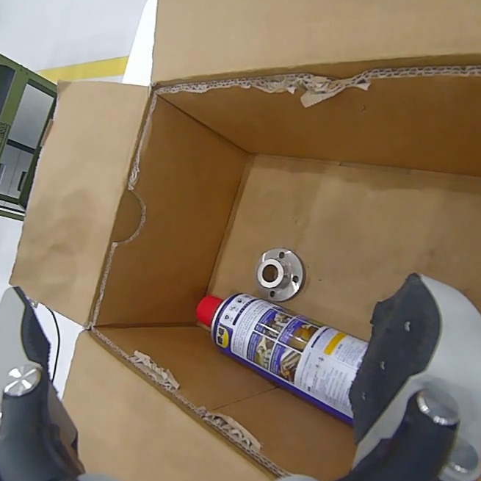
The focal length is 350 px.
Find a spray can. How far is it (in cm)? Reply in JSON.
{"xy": [313, 359], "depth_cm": 28.2}
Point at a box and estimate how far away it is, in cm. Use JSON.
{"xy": [385, 90], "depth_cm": 19.1}
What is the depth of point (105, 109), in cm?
32.2
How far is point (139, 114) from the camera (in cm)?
30.2
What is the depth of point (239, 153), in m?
0.388
